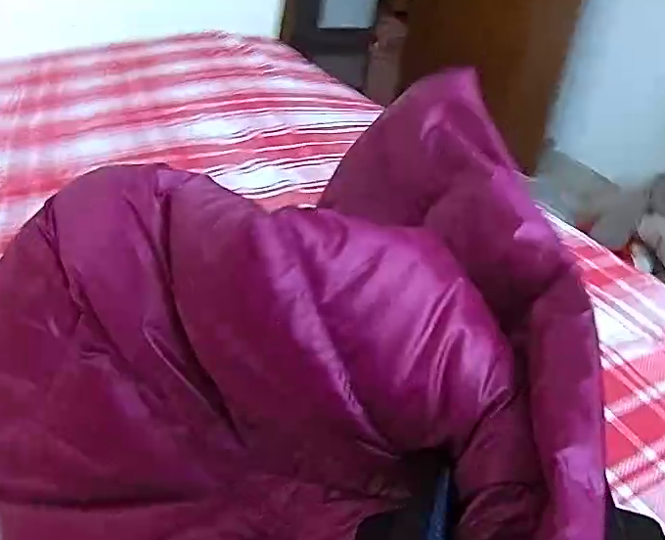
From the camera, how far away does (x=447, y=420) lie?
4.04 inches

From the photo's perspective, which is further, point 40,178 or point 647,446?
point 40,178

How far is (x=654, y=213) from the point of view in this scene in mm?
1636

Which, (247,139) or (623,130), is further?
(623,130)

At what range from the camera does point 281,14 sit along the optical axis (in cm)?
227.4

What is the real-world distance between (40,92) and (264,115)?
1.346ft

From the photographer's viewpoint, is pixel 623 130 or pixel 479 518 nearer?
pixel 479 518

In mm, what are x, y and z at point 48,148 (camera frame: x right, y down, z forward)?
(-358, -148, 674)

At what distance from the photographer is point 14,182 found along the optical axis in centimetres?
59.2

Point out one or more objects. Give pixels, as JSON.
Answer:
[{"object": "jacket", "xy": [264, 338]}]

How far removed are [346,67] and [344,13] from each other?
0.465 meters

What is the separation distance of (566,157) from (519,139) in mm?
214

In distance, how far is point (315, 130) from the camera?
76.2cm

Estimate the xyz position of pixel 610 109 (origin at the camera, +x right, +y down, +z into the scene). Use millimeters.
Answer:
(984, -609, 1978)

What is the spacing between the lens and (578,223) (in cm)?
189.0

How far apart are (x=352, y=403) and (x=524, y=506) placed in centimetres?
3.7

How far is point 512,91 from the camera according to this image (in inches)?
90.24

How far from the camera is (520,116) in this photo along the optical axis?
228.9cm
